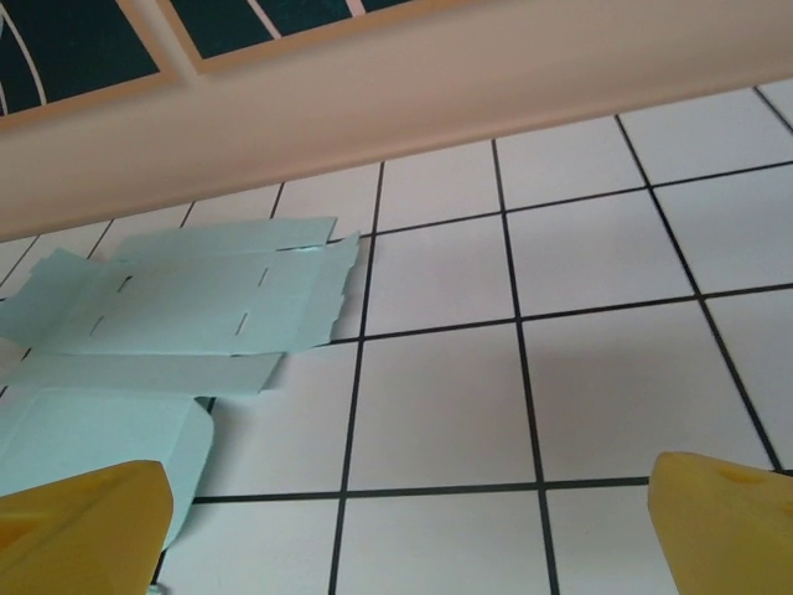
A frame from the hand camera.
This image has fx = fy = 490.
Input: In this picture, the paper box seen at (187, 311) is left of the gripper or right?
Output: left
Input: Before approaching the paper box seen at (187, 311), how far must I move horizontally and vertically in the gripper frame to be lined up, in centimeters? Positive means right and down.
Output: -16.7, 10.6
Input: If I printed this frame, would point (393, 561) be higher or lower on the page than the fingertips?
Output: lower
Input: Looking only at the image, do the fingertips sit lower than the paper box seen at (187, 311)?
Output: yes
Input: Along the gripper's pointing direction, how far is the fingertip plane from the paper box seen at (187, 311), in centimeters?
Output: 27.2
